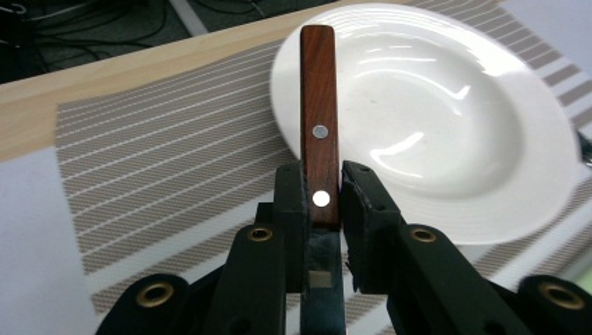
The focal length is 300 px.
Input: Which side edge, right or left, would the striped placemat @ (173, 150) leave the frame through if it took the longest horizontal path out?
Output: right
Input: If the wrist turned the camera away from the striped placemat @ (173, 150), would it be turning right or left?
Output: right
